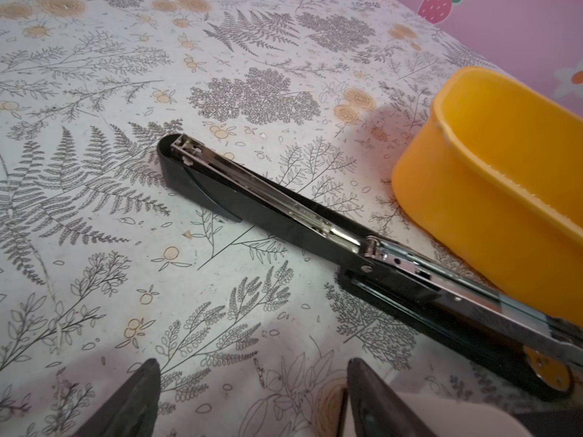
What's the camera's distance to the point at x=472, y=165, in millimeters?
162 mm.
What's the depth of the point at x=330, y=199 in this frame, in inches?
8.0 in.
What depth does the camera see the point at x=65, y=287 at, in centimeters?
11.1 cm.
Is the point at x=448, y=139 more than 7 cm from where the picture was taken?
Yes.
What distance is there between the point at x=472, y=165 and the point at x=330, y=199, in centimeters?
8.6 cm.
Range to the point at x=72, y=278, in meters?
0.114 m.
